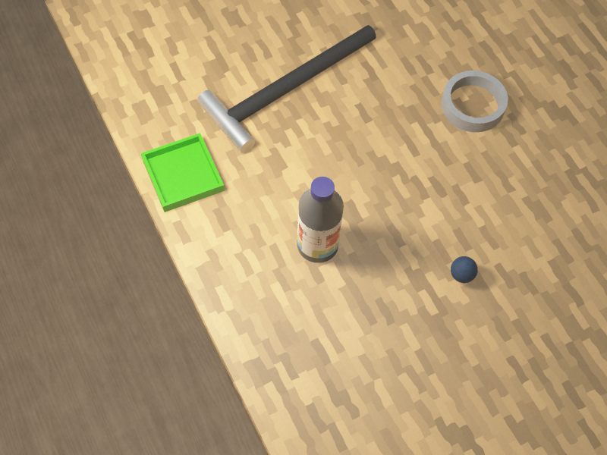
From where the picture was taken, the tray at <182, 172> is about 140 cm away.
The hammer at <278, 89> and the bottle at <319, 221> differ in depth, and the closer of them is the bottle.
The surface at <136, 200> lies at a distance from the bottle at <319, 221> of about 128 cm.
